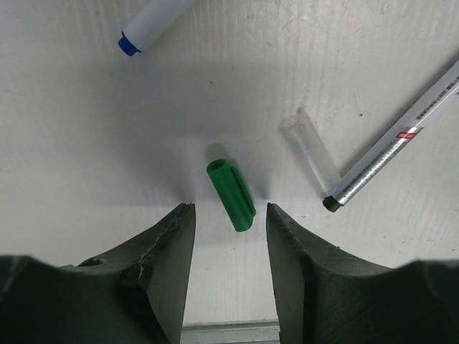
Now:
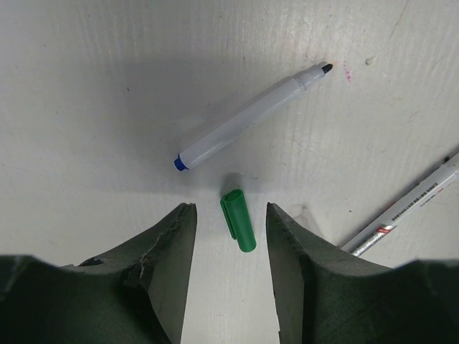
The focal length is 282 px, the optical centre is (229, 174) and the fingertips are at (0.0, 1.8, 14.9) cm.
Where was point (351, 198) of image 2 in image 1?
[362, 94]
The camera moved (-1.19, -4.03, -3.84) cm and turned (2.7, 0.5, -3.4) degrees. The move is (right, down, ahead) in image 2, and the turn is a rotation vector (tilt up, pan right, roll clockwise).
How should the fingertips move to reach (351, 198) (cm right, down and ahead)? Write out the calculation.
In image 1: (362, 94)
Lens distortion: small
Corrected for the turn = (362, 94) rotated by (-2.7, -0.5, 3.4) degrees = (362, 116)
Shift in y = 116 - 198 = -82 px
Pixels from centre = 116 - 174 = -58 px
Depth = (focal length · move down - pixels from centre · move ahead) / shift = (282 · (-4.03) - (-58) · (-3.84)) / (-82) = (-1136.46 - 222.72) / (-82) = -1359.18 / (-82) = 16.6 cm
Right of the camera = (x - centre x) · depth / focal length = (351 - 229) · 16.6 / 282 = 7.2 cm
Down from the camera = (y - centre y) · depth / focal length = (198 - 174) · 16.6 / 282 = 1.4 cm
From the fingertips = (right, down, depth) - fingertips = (7.2, 1.4, 16.6) - (0.0, 1.8, 14.9) = (7.2, -0.4, 1.7) cm
Between the fingers? no
